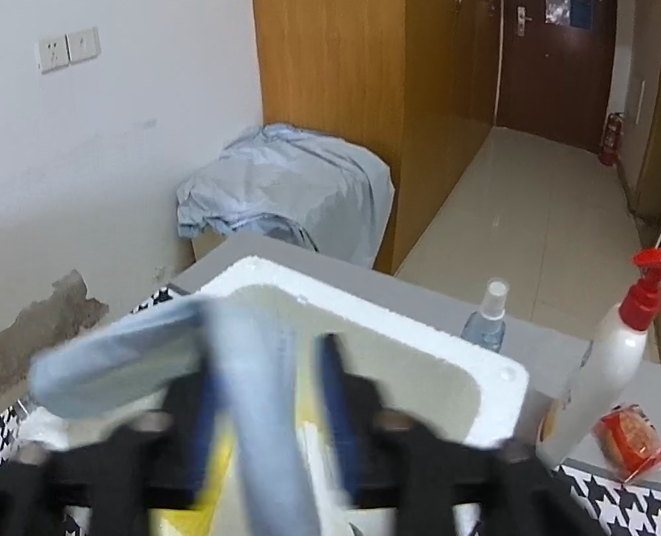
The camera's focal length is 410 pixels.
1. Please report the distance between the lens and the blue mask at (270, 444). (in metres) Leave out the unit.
0.092
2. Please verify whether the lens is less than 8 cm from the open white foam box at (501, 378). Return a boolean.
False
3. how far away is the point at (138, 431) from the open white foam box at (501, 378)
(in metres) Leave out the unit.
0.159
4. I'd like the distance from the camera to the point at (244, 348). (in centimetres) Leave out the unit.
10.5
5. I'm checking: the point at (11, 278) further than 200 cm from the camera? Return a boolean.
False
